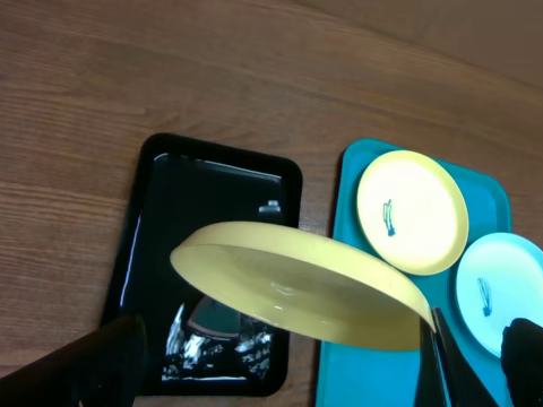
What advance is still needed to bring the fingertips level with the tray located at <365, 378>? 24.1 cm.
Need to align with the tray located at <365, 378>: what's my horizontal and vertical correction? Right 5.0 cm and down 32.0 cm.
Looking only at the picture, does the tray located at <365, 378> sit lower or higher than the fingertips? Lower.
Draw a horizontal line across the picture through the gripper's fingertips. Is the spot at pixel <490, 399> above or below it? Below.
